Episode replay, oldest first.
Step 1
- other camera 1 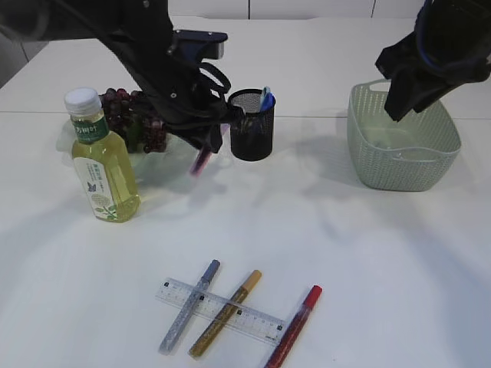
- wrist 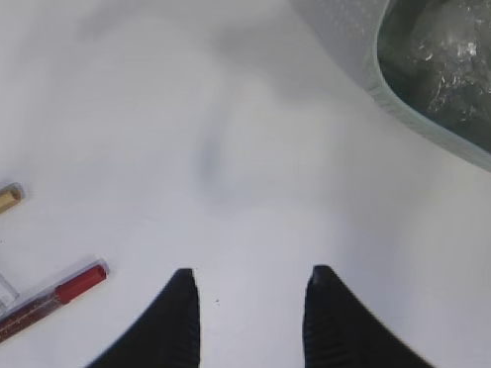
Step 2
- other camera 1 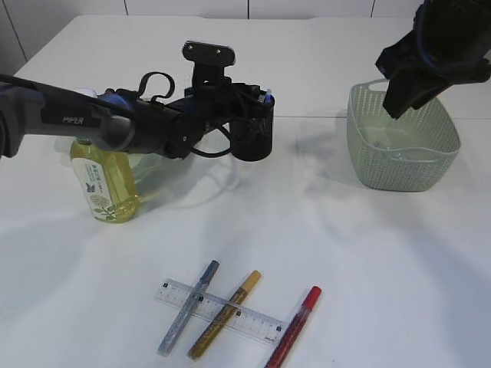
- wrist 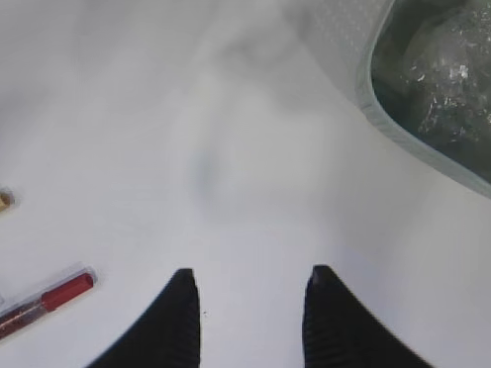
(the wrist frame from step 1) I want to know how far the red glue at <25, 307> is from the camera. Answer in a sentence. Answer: The estimated depth of the red glue at <25, 307> from the camera is 34.1 cm.
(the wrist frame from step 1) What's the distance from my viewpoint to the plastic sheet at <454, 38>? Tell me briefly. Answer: The plastic sheet at <454, 38> sits 28.8 cm from the camera.
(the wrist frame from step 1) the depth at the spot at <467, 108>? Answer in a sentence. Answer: Along the camera's viewing axis, the spot at <467, 108> is 31.3 cm out.
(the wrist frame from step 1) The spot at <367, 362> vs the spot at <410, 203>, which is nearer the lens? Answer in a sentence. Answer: Between the spot at <410, 203> and the spot at <367, 362>, the nearer to the camera turns out to be the spot at <367, 362>.
